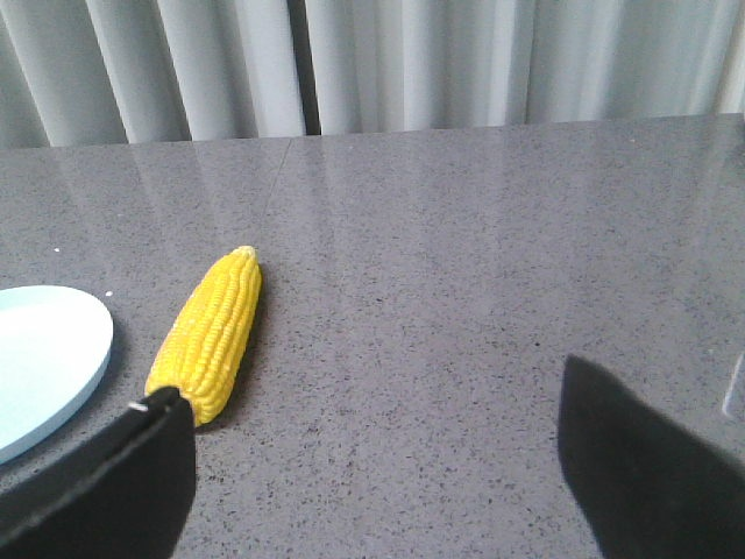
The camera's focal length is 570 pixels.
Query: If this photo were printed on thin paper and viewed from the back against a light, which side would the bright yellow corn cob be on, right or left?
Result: Right
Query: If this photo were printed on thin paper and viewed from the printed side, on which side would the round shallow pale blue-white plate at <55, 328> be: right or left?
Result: Left
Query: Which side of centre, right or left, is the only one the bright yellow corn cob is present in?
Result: Left
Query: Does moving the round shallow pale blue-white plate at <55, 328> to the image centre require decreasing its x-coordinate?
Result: No
